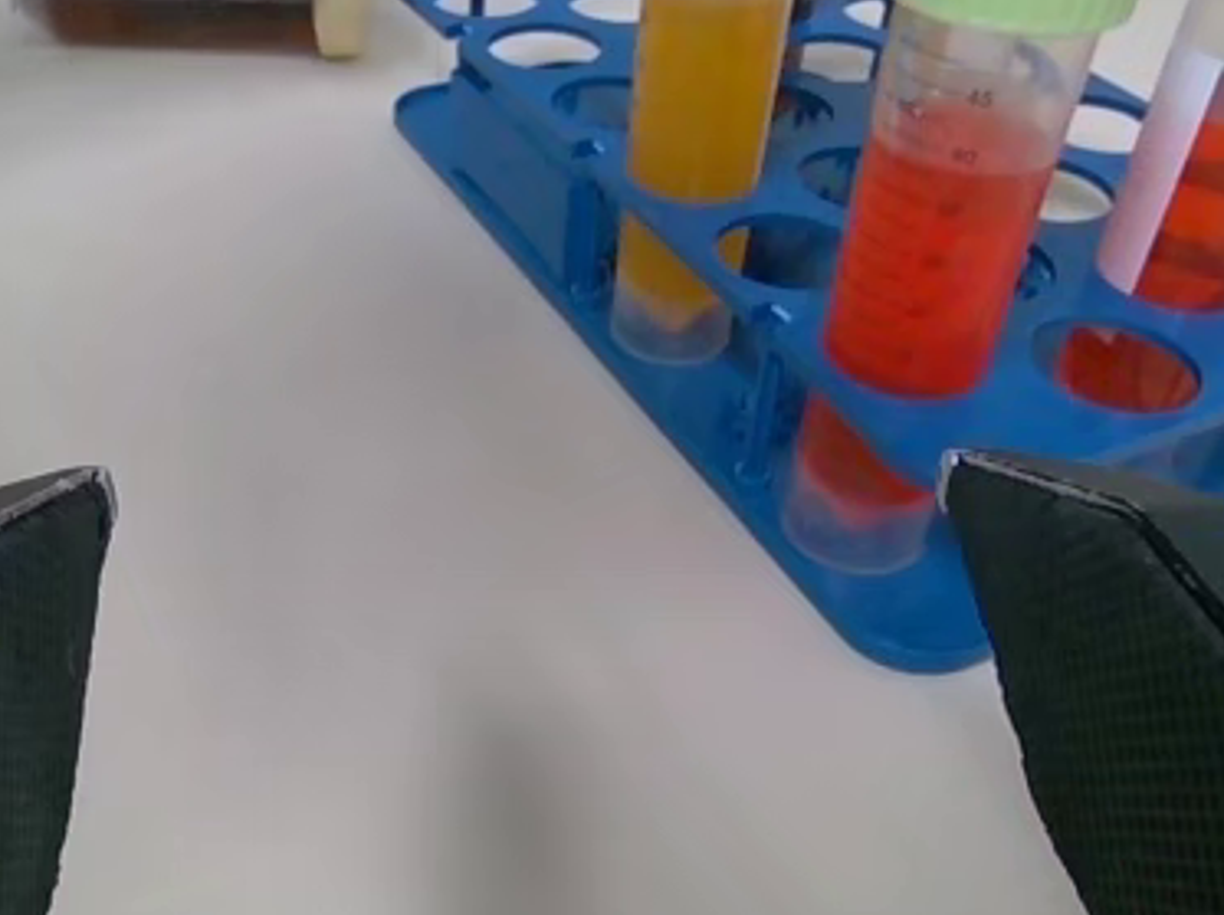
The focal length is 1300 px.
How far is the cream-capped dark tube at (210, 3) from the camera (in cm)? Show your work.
Real size ≈ 11.1 cm
Opposite edges: (14, 3), (369, 3)
Size in pixels = 369 - 14 = 355 px
Depth = focal length · real size / size in pixels = 1300 · 11.1 / 355 = 40.6 cm
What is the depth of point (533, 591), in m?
0.23
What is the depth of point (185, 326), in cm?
29.7
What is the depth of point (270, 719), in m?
0.21
